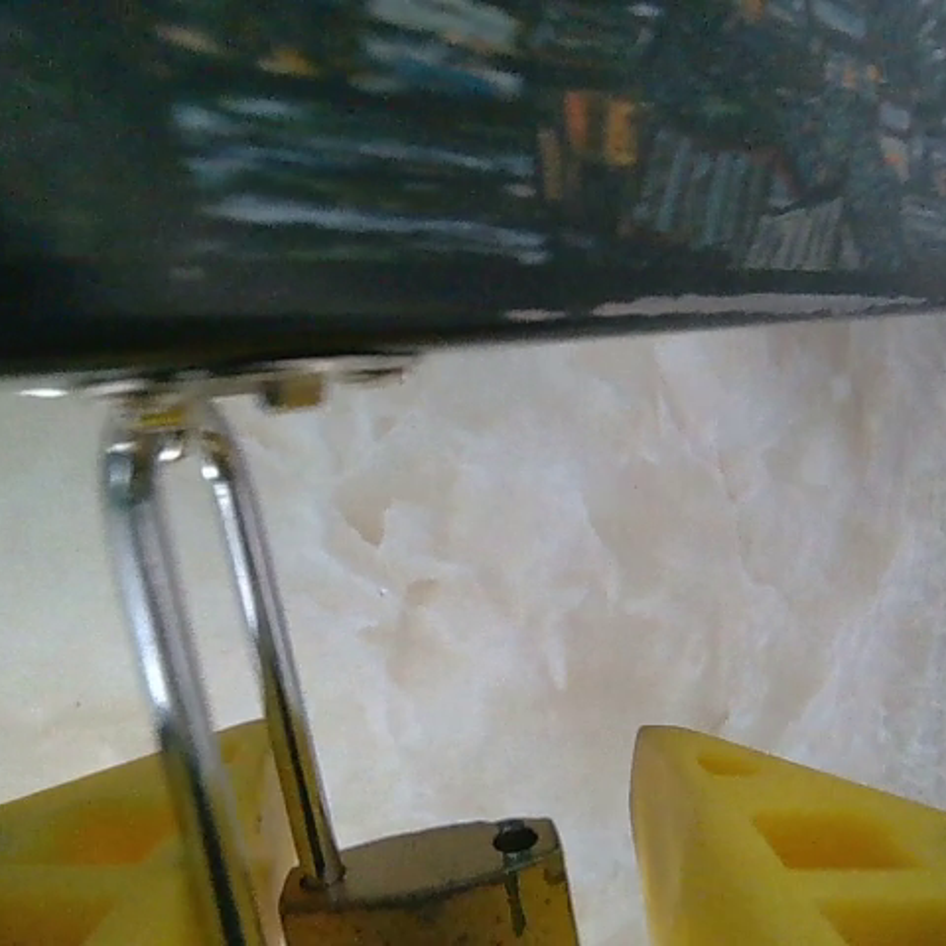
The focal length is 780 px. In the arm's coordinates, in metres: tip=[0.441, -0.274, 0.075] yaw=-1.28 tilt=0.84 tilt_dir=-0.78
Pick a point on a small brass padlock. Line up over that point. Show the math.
Small brass padlock: at (434, 891)
Where the gripper would land: (239, 655)
Gap right in the image ≈ -0.017 m, ignoring height (the point only appears right of the landing spot because of the viewpoint)
Gap up in the image ≈ -0.002 m
Image right, in the arm's axes = (cos(yaw), sin(yaw)) = (cos(-1.28), sin(-1.28)) = (0.287, -0.958)
Image up, in the arm's axes = (-sin(yaw), cos(yaw)) = (0.958, 0.287)
Move = gap right × image right + gap up × image up = -0.017 × (0.287, -0.958) + (-0.002) × (0.958, 0.287) = (-0.007, 0.016) m
Target = tip + move = (0.441, -0.274) + (-0.007, 0.016) = (0.434, -0.258) m
Length of the move = √((-0.007)² + 0.016²) = 0.017 m
Lined up before moving (within 0.02 m)? 0.017 < 0.02, so yes
